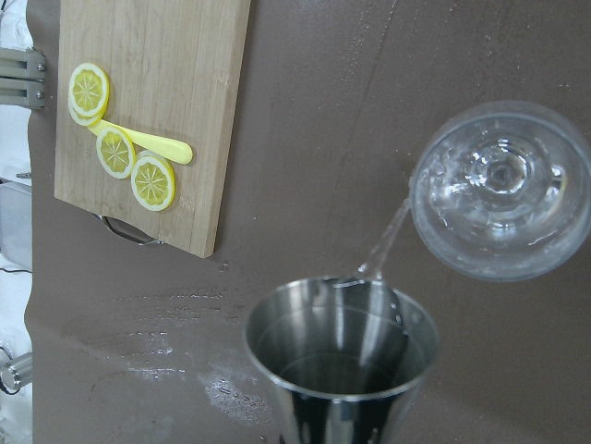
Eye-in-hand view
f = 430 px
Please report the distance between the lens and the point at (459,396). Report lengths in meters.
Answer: About 0.378 meters.
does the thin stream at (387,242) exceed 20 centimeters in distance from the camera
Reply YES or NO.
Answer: YES
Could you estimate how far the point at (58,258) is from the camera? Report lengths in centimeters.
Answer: I'd estimate 59.0 centimeters.
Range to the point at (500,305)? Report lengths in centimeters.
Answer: It's roughly 34.8 centimeters from the lens.
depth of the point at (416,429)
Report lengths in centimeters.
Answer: 40.3 centimeters or so.
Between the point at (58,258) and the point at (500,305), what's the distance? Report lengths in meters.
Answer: Just about 0.549 meters.
